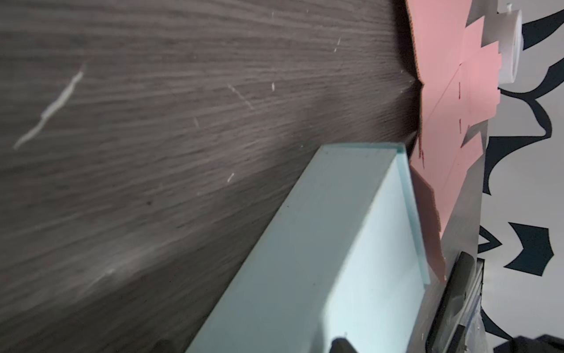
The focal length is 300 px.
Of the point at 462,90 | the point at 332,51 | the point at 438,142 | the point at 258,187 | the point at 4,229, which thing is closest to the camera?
the point at 4,229

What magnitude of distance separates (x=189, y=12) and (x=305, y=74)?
0.065 m

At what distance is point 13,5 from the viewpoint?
6.1 centimetres

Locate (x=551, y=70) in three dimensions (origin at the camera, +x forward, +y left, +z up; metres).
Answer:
(0.574, -0.461, 0.169)

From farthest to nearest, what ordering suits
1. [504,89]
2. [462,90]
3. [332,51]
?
[504,89], [462,90], [332,51]

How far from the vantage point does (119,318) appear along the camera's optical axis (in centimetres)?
8.4

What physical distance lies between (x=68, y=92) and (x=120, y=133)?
1.5cm

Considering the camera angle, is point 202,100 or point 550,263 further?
point 550,263

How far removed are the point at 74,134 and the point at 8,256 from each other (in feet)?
0.102

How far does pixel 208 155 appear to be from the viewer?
10.6 cm

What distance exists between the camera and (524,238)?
0.650 metres

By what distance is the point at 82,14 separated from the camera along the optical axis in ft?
0.235

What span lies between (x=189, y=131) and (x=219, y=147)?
14 mm

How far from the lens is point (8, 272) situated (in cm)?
6.3

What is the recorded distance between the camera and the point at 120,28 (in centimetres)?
7.9

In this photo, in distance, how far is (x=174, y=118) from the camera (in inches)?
3.71

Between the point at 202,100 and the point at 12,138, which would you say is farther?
the point at 202,100

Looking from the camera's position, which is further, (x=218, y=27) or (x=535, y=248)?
(x=535, y=248)

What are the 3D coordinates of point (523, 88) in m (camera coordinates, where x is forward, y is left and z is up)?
(0.601, -0.436, 0.149)

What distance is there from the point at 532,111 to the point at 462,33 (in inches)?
14.42

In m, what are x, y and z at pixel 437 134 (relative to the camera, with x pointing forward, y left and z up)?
(0.331, -0.160, 0.039)

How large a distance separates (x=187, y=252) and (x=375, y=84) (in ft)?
0.537

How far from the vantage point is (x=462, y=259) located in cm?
47.4
